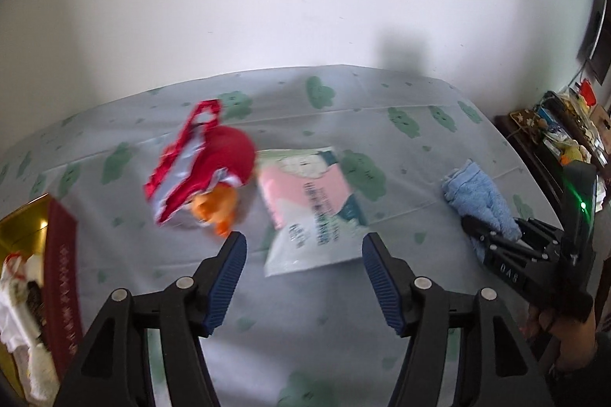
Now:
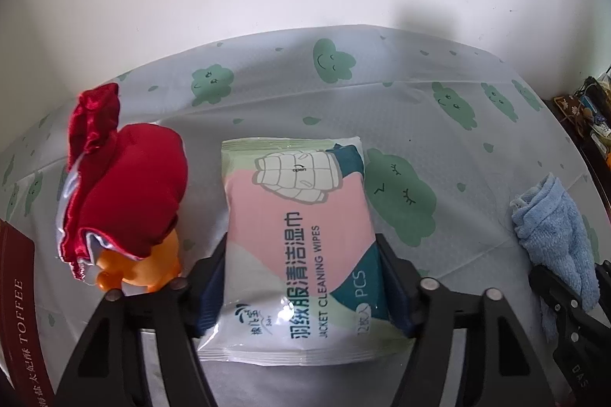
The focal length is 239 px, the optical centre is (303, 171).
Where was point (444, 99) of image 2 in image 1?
[396, 119]
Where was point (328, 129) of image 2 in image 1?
[318, 139]
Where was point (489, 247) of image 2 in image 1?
[424, 205]
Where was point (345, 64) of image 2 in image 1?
[328, 95]
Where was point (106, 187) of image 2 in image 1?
[225, 150]
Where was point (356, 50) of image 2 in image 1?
[336, 85]
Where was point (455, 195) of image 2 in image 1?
[399, 175]
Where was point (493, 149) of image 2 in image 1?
[430, 150]
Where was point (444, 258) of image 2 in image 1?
[392, 208]
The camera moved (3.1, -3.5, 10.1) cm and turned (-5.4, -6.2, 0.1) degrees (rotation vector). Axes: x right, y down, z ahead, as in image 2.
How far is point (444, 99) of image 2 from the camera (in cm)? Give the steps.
Same point in image 1: (396, 119)
Lens distortion: too large to triangulate
Depth by eye ≈ 19.9 cm
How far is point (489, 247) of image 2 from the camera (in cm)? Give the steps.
Same point in image 1: (424, 205)
Lens distortion: too large to triangulate
Depth by eye ≈ 11.6 cm
